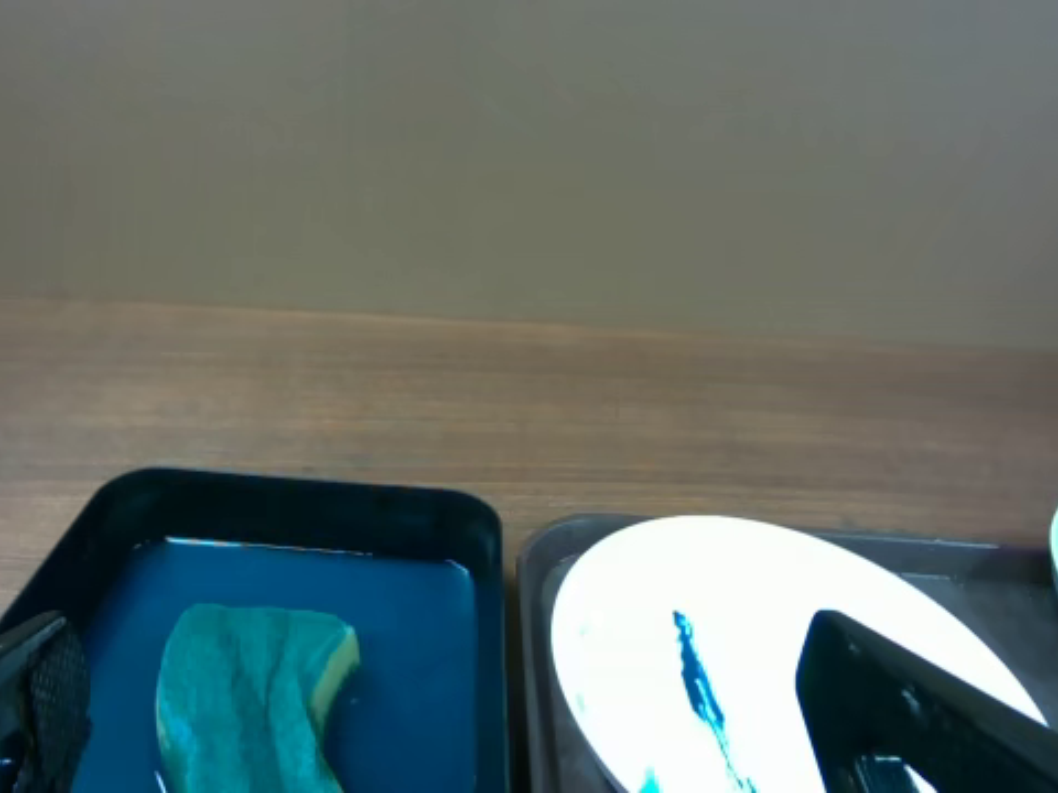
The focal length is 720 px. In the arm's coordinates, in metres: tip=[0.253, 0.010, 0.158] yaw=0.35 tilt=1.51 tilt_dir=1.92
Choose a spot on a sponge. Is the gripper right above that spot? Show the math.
Sponge: pixel (258, 664)
Going straight down, the gripper lands: below the picture
Error right in the picture ≈ -0.058 m
Error up in the picture ≈ 0.112 m
Picture right, in the arm's axes = (cos(yaw), sin(yaw)) = (cos(0.35), sin(0.35)) = (0.939, 0.343)
Picture up, in the arm's axes = (-sin(yaw), cos(yaw)) = (-0.343, 0.939)
Move = error right × picture right + error up × picture up = -0.058 × (0.939, 0.343) + 0.112 × (-0.343, 0.939) = (-0.093, 0.085) m
Goal = tip + move = (0.253, 0.010) + (-0.093, 0.085) = (0.160, 0.095) m
Length of the move = √((-0.093)² + 0.085²) = 0.126 m
Lined up (within 0.02 m)? 0.126 ≥ 0.02, so no
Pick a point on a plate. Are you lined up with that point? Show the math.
Plate: pixel (691, 598)
Going straight down, the gripper lands: below the picture
Error right in the picture ≈ 0.129 m
Error up in the picture ≈ 0.183 m
Picture right, in the arm's axes = (cos(yaw), sin(yaw)) = (cos(0.35), sin(0.35)) = (0.939, 0.343)
Picture up, in the arm's axes = (-sin(yaw), cos(yaw)) = (-0.343, 0.939)
Move = error right × picture right + error up × picture up = 0.129 × (0.939, 0.343) + 0.183 × (-0.343, 0.939) = (0.058, 0.216) m
Goal = tip + move = (0.253, 0.010) + (0.058, 0.216) = (0.311, 0.226) m
Length of the move = √(0.058² + 0.216²) = 0.224 m
Lined up (within 0.02 m)? 0.224 ≥ 0.02, so no
